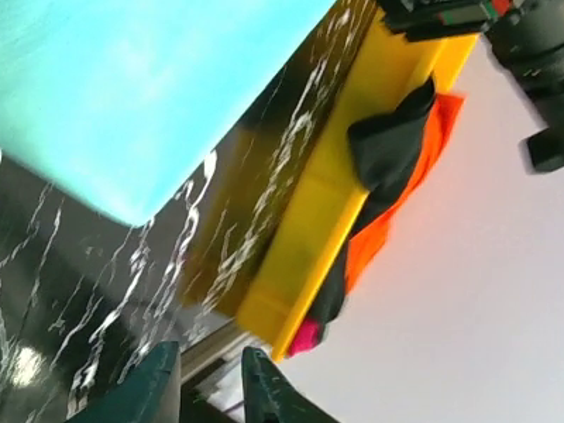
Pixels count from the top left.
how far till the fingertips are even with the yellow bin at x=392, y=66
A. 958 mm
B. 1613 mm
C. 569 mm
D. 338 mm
D. 338 mm
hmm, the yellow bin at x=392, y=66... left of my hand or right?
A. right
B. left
A. right
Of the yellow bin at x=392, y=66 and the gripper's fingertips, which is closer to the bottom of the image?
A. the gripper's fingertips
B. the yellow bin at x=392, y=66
A. the gripper's fingertips
